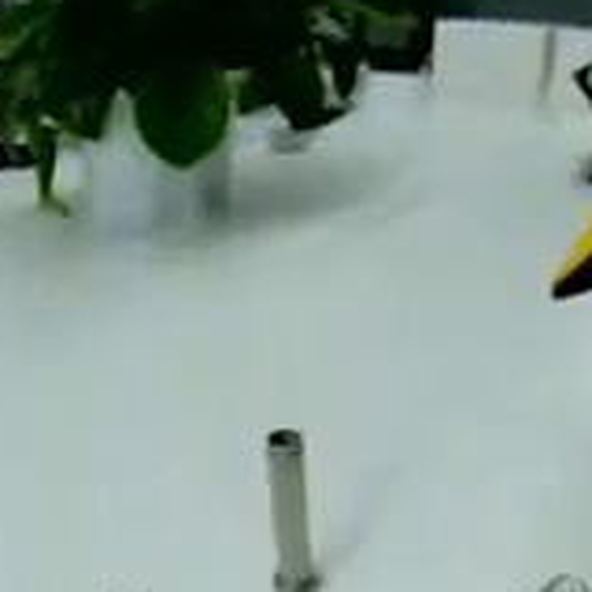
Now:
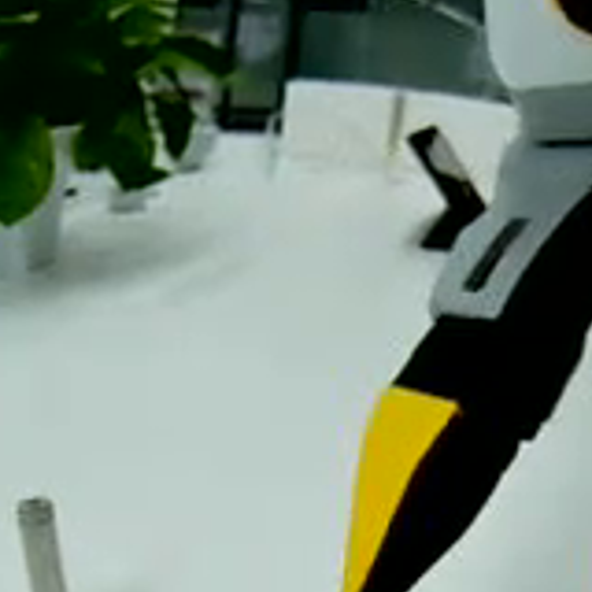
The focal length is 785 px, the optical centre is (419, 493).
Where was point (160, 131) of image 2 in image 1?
[329, 71]
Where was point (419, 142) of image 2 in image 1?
[583, 79]
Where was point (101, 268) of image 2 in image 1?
[276, 205]
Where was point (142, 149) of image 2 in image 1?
[313, 90]
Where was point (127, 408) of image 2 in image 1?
[330, 344]
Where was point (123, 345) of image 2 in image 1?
[315, 283]
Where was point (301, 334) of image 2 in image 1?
[490, 270]
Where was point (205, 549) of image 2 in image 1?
[429, 480]
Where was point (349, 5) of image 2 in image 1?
out of view
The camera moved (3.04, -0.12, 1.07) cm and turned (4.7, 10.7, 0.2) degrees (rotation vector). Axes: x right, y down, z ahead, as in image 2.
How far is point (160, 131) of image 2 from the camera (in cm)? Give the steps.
Same point in image 1: (329, 71)
Lens distortion: too large to triangulate
Depth by eye ~ 63.5 cm
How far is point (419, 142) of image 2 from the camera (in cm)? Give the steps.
Same point in image 1: (583, 79)
Lens distortion: too large to triangulate
Depth by eye ~ 79.0 cm
